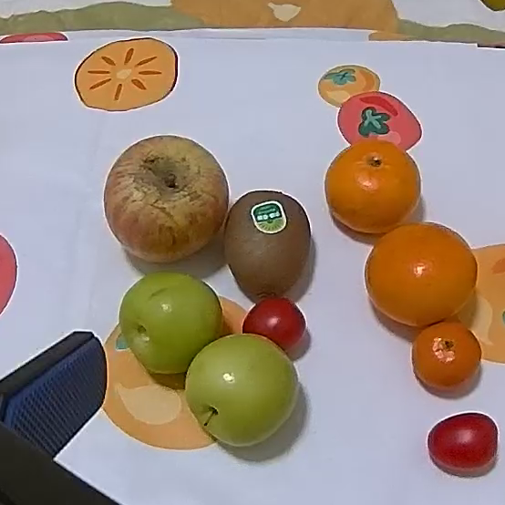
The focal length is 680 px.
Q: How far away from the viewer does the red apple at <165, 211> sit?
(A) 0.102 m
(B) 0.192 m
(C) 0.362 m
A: C
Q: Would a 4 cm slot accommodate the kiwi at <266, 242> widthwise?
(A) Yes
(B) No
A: B
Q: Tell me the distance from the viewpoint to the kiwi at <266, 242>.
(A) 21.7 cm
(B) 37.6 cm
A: B
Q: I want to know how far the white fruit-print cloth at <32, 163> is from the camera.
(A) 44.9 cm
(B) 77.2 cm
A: A
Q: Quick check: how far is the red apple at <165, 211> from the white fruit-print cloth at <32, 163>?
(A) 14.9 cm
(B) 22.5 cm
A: A
